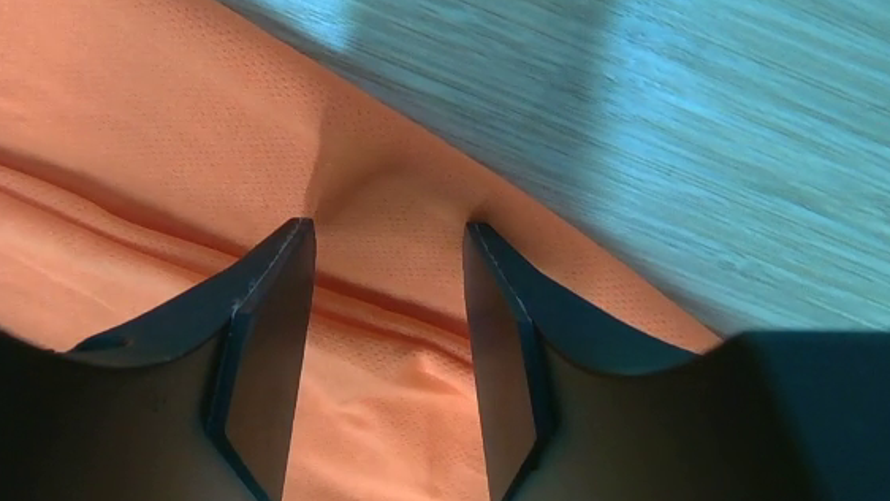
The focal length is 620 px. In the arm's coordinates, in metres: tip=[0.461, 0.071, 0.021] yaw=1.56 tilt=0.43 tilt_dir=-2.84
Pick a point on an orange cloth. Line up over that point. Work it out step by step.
Orange cloth: pixel (100, 135)
Where the gripper would land: (387, 226)
Offset right in the picture ≈ -0.073 m
Offset up in the picture ≈ 0.019 m
Picture right, in the arm's axes = (cos(yaw), sin(yaw)) = (cos(1.56), sin(1.56)) = (0.011, 1.000)
Picture up, in the arm's axes = (-sin(yaw), cos(yaw)) = (-1.000, 0.011)
Move = offset right × picture right + offset up × picture up = -0.073 × (0.011, 1.000) + 0.019 × (-1.000, 0.011) = (-0.020, -0.073) m
Goal = tip + move = (0.461, 0.071) + (-0.020, -0.073) = (0.441, -0.002) m
Distance to move = √((-0.020)² + (-0.073)²) = 0.076 m
Lined up to begin with (within 0.02 m)? 0.076 ≥ 0.02, so no
